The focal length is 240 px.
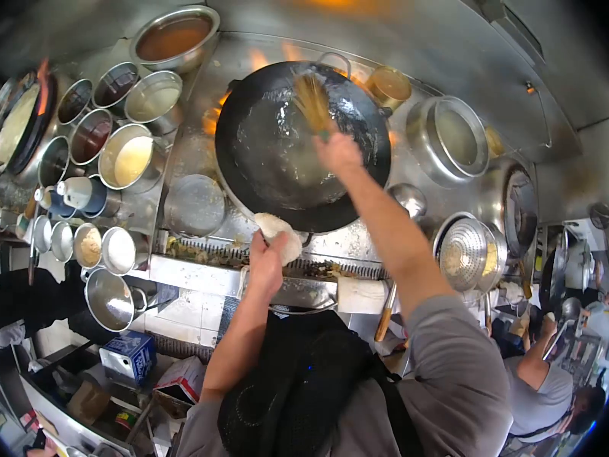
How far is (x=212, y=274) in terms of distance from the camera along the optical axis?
581 millimetres

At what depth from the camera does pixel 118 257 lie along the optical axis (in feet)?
1.522

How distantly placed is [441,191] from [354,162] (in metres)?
0.601

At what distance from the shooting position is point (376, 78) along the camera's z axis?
641 millimetres

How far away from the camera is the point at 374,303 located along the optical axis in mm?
643

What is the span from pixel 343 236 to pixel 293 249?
31.5 cm

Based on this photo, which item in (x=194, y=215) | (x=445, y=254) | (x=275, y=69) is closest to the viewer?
(x=275, y=69)

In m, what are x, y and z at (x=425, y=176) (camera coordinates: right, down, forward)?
(0.475, -0.201, 0.814)

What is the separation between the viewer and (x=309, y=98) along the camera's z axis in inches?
21.29

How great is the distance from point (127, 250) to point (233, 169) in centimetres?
33.5

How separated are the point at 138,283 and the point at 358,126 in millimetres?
1036

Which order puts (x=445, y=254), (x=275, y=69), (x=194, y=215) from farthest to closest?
(x=445, y=254) → (x=194, y=215) → (x=275, y=69)

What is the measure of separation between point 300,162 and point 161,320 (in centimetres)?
130.1

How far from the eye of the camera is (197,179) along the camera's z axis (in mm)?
632

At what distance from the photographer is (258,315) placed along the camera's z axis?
1.255 feet

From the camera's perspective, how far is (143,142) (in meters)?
0.551

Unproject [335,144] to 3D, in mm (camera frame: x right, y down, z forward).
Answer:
(66, -176, 468)

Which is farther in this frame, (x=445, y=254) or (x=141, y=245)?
(x=445, y=254)

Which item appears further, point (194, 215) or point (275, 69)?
point (194, 215)

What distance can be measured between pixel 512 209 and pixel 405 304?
0.956 m

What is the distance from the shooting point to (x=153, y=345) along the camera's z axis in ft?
3.907

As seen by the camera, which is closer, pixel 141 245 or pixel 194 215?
pixel 141 245

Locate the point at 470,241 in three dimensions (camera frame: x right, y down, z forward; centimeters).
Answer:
(59.6, 4.6, 68.7)
